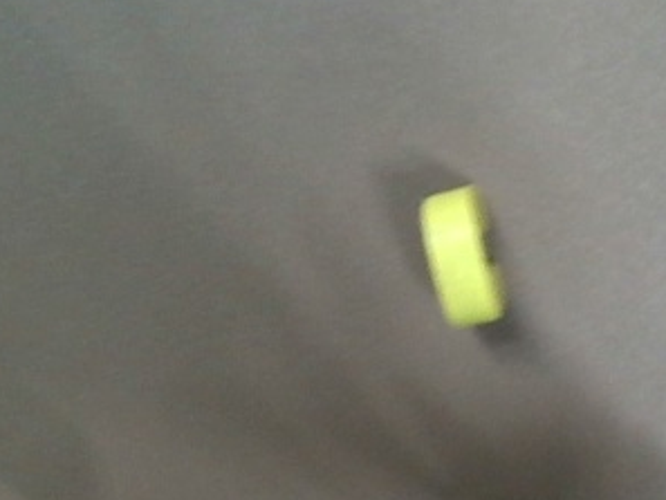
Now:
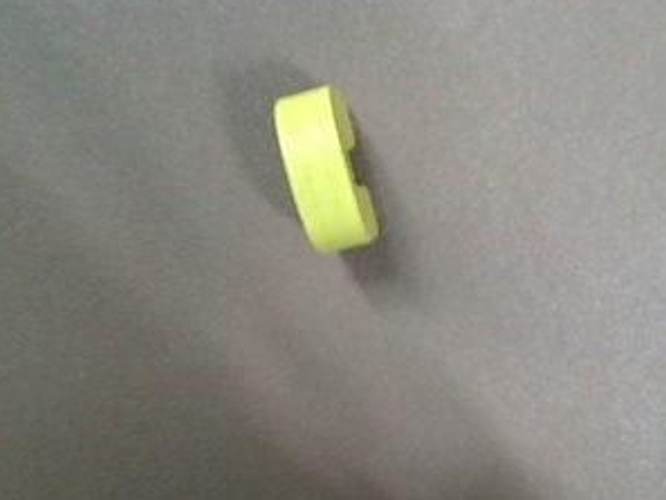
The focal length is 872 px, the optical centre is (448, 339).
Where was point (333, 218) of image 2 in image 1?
[470, 300]
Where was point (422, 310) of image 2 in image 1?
[540, 364]
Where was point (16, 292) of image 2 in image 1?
[201, 341]
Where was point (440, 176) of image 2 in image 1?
[558, 250]
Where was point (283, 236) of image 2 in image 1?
[422, 299]
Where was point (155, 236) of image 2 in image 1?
[315, 297]
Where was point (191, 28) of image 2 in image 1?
[349, 124]
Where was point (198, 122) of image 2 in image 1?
[353, 203]
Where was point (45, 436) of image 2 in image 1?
[222, 458]
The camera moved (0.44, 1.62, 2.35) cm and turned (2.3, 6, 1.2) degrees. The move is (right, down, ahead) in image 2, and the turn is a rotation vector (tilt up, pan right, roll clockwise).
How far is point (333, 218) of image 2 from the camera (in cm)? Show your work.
Same point in image 1: (470, 300)
Lens distortion: small
With the camera's turn undone = (470, 300) rotated by (-2.3, -6, -1.2) degrees = (378, 336)
Parallax in y = 336 - 218 = 118 px
Pixels from centre = 336 - 339 = -3 px
Depth = (focal length * move down - pixels from centre * move ahead) / parallax = (872 * 1.62 - (-3) * 2.35) / 118 = (1412.64 - (-7.05)) / 118 = 1419.69 / 118 = 12.0 cm
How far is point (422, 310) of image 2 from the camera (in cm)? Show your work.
Same point in image 1: (540, 364)
Lens distortion: small
With the camera's turn undone = (540, 364) rotated by (-2.3, -6, -1.2) degrees = (449, 398)
Parallax in y = 398 - 310 = 88 px
Pixels from centre = 398 - 339 = 59 px
Depth = (focal length * move down - pixels from centre * move ahead) / parallax = (872 * 1.62 - 59 * 2.35) / 88 = (1412.64 - 138.65) / 88 = 1273.99 / 88 = 14.5 cm
